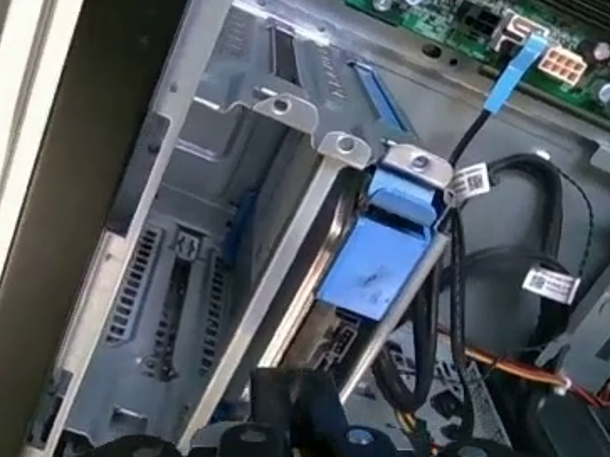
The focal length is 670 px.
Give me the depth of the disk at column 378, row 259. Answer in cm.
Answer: Roughly 17.6 centimeters.
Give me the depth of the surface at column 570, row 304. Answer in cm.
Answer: Roughly 32.4 centimeters.
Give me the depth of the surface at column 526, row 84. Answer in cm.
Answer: Roughly 31.4 centimeters.
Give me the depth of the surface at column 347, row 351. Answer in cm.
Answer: Roughly 19.7 centimeters.
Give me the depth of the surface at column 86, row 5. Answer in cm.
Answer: Roughly 12.6 centimeters.
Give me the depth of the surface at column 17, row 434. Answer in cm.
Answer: Roughly 17.7 centimeters.
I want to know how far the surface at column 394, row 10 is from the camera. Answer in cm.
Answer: Approximately 28.7 centimeters.
